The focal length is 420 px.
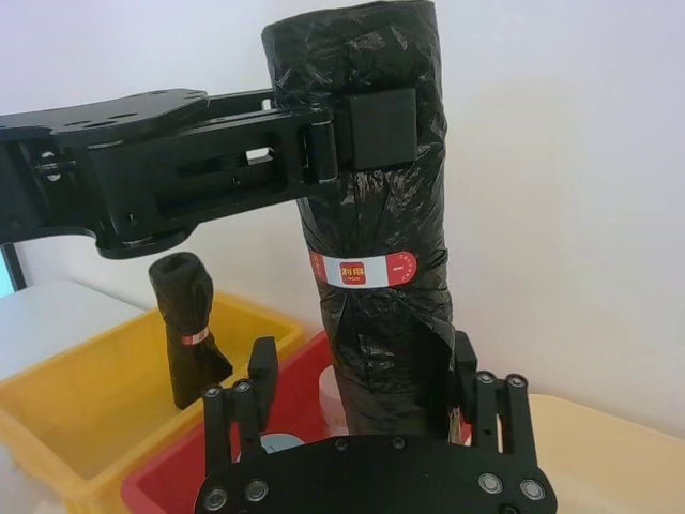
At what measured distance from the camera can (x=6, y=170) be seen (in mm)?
102

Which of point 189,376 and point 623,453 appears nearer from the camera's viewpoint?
point 623,453

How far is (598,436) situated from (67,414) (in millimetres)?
479

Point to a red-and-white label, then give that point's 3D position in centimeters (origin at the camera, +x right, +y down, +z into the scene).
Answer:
[362, 271], at (0.5, 0.4, 12.0)

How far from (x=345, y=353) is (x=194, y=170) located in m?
0.07

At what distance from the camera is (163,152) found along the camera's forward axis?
0.301ft

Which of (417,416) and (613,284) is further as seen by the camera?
(613,284)

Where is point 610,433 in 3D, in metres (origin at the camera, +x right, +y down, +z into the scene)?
(0.203, 0.134, 0.318)

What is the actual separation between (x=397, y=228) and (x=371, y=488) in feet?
0.21

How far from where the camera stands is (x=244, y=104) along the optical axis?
0.15 meters

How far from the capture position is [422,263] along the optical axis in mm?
122

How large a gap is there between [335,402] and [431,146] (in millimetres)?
266

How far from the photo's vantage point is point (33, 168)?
0.338 feet

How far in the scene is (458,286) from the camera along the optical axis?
370 mm

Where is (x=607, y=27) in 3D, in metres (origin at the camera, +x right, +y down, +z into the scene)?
(0.162, -0.142, 0.257)

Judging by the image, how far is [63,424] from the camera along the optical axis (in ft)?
1.33

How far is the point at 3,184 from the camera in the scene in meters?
0.10

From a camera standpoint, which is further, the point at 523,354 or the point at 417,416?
the point at 523,354
